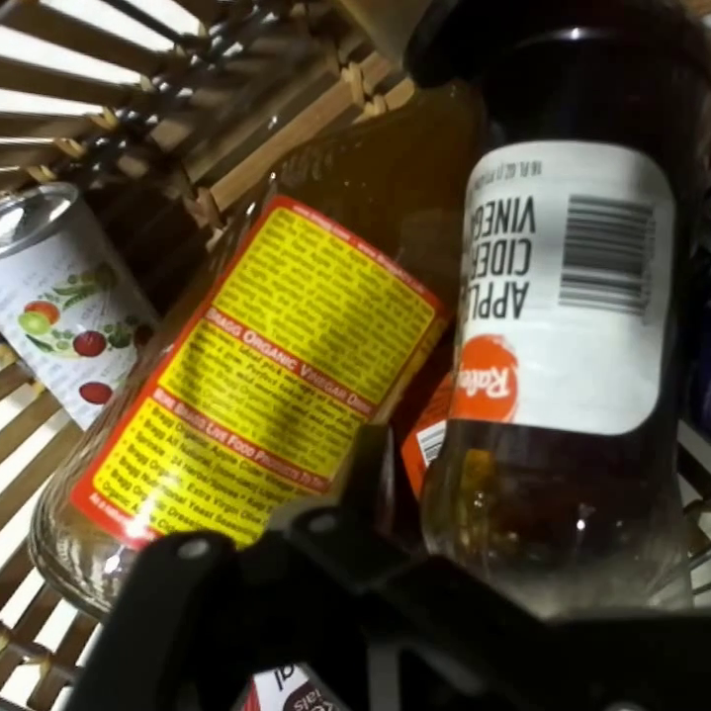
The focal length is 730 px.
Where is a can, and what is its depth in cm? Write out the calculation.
Position in the image: (30, 258)
Edges: (6, 340), (115, 251)
Span in pixels = √((115 − 6)² + (340 − 251)²) = 141 px
Real span ≈ 3.9 cm
Distance from the camera = focal length × real span ÷ span in pixels = 730 × 3.9 ÷ 141 = 20.2 cm
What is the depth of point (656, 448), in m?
0.159
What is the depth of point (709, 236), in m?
0.202
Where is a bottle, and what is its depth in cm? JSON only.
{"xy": [553, 510], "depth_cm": 15.2}
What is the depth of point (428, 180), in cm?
20.2
